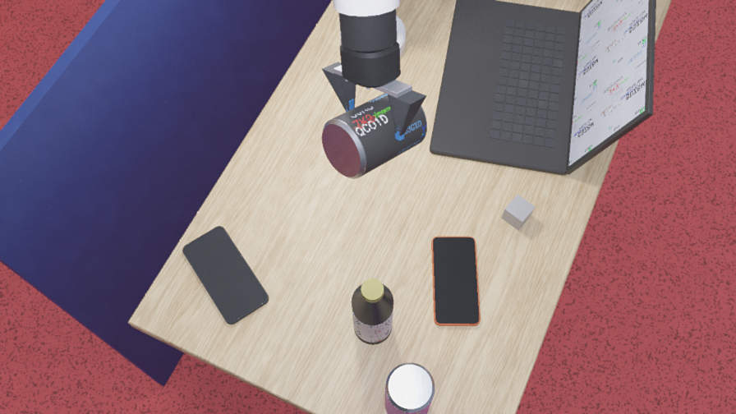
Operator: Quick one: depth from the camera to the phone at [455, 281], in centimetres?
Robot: Roughly 114.1 centimeters from the viewpoint.
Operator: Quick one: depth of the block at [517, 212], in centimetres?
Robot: Roughly 116.2 centimeters from the viewpoint.
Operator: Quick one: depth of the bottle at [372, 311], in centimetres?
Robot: Roughly 98.4 centimeters from the viewpoint.
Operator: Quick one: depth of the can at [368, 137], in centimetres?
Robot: Roughly 80.3 centimeters from the viewpoint.
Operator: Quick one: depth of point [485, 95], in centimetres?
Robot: Roughly 128.7 centimeters from the viewpoint.
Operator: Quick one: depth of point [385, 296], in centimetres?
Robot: Roughly 98.8 centimeters from the viewpoint.
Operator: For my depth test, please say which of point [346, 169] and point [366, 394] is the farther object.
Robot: Point [366, 394].
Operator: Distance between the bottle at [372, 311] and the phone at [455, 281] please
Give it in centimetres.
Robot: I get 20.6 centimeters.
